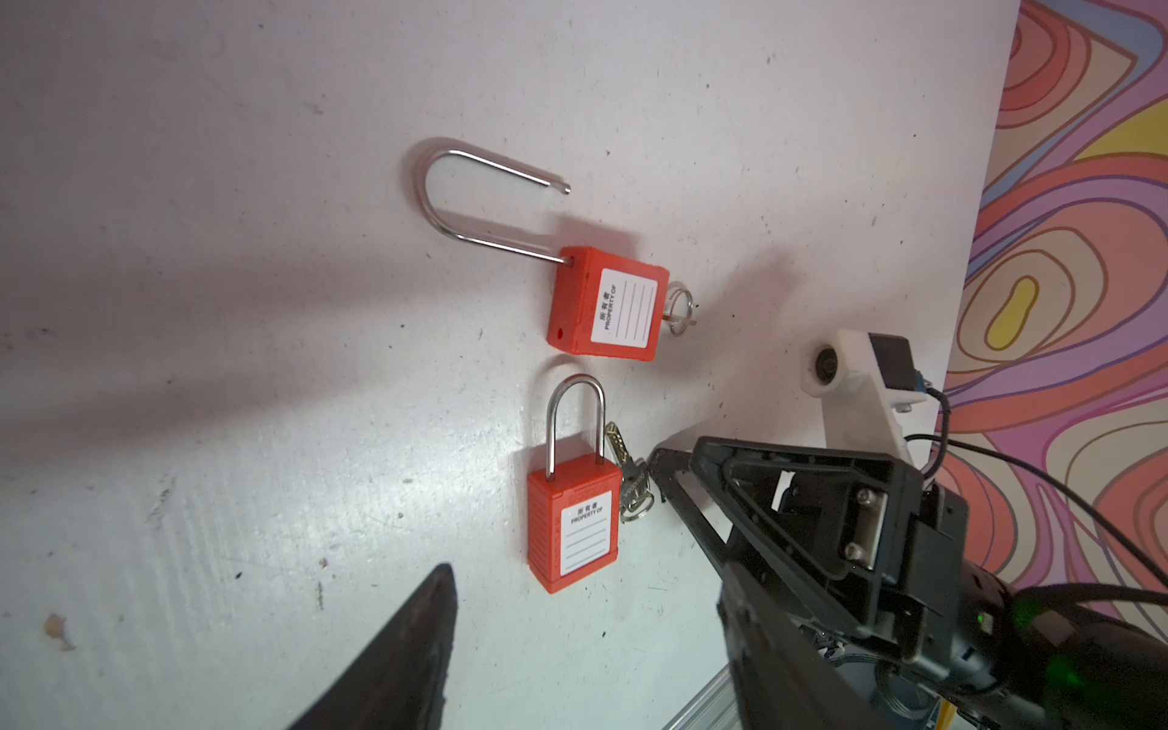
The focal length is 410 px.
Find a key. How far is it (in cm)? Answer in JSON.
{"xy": [639, 500], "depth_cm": 22.4}
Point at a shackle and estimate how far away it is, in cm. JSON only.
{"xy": [586, 378], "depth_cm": 17.4}
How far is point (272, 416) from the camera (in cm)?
12.0
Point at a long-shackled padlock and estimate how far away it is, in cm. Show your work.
Location: (573, 490)
Edge pixels: (527, 483), (620, 483)
Span in pixels = 620 - 527 = 93 px
Actual span ≈ 4.1 cm
Depth = focal length * actual span / span in pixels = 410 * 4.1 / 93 = 18.1 cm
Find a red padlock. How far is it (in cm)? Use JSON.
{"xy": [610, 290], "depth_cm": 16.0}
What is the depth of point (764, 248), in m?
0.252
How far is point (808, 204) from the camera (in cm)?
27.2
